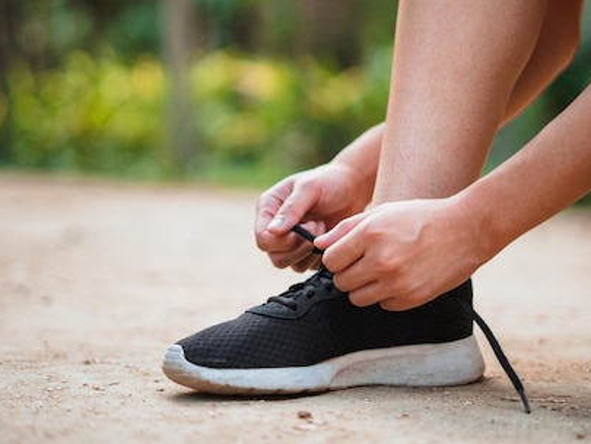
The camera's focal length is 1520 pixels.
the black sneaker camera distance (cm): 126
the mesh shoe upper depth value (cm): 126
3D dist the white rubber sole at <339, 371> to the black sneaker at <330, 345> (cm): 3
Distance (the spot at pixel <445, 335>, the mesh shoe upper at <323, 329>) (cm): 11
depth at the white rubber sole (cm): 128
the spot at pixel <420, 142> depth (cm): 127
